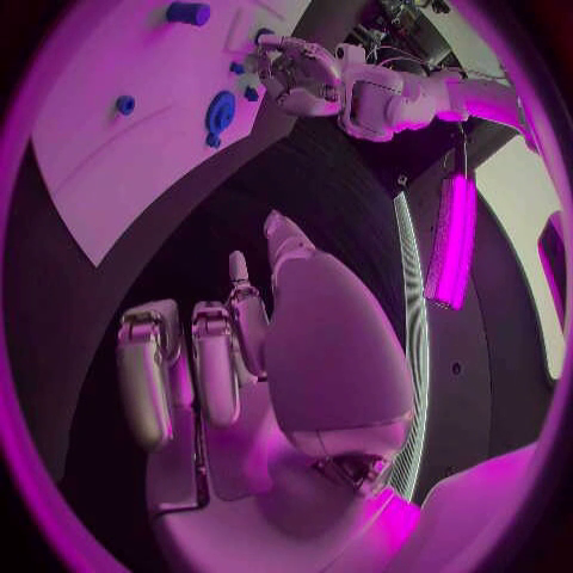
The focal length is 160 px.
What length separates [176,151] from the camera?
16.7 centimetres

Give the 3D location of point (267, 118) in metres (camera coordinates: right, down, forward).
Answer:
(-0.039, -0.386, 0.367)

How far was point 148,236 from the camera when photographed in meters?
0.220

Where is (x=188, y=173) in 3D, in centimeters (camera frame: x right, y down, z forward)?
(-16.5, -16.0, 23.0)

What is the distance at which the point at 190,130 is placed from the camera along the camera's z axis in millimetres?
165

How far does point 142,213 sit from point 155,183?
42 mm

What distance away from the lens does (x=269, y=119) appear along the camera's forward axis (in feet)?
1.236

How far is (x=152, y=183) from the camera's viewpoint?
16.0 centimetres

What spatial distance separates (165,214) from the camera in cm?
23.5

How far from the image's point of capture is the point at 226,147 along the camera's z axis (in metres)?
0.290

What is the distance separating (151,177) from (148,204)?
0.038 m

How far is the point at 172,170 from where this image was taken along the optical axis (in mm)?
185

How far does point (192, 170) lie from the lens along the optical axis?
23.6 centimetres

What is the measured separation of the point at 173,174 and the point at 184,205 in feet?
0.309

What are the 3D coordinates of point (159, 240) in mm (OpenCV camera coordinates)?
(-241, -72, 260)
